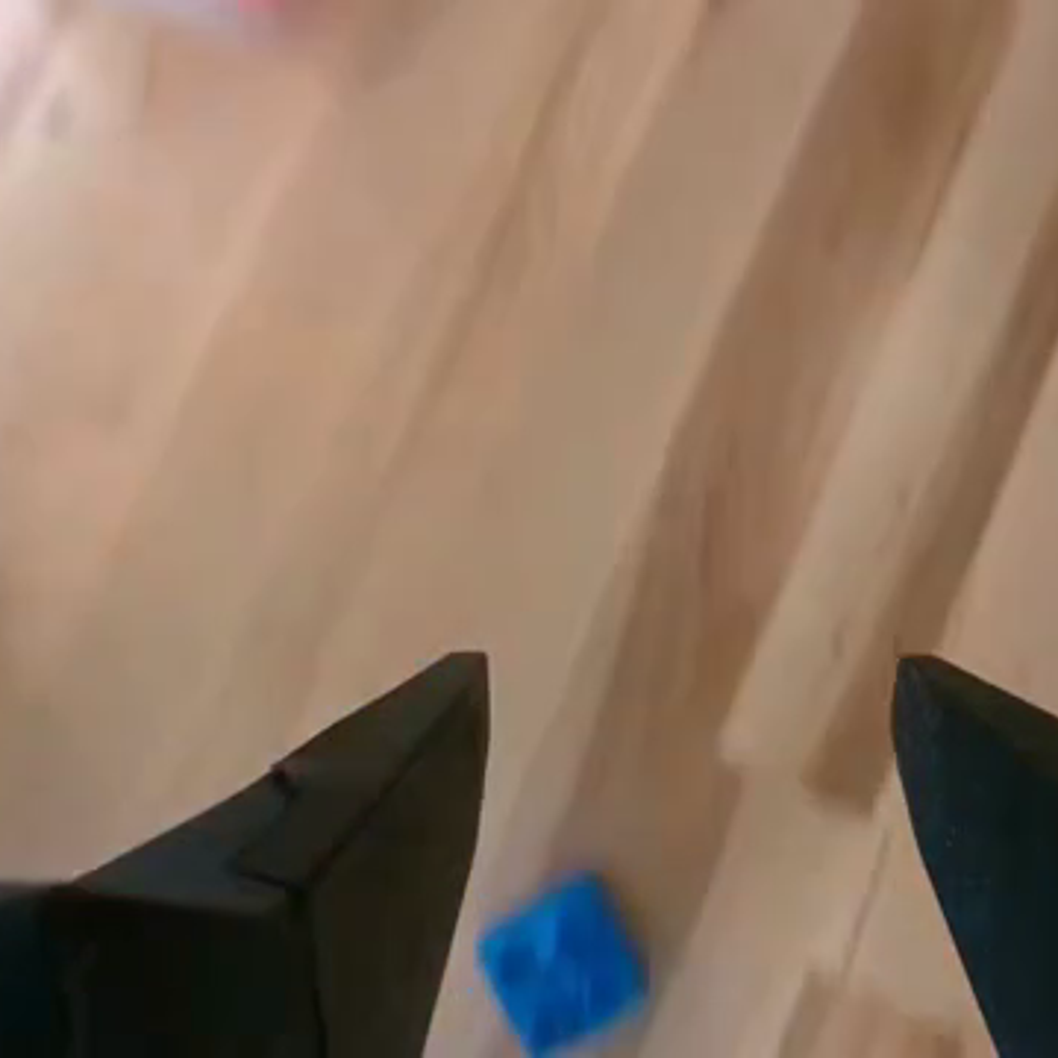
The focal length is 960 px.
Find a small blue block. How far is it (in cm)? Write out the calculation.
Pixel: (559, 956)
Edge pixels: (501, 999), (623, 934)
Size in the image = sqrt((623 - 501)^2 + (999 - 934)^2) = 138 px
Real size ≈ 3.2 cm
Depth = focal length * real size / size in the image = 960 * 3.2 / 138 = 22.3 cm
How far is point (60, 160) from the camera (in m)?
0.277
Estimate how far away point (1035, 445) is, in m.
0.254
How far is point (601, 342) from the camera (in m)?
0.263
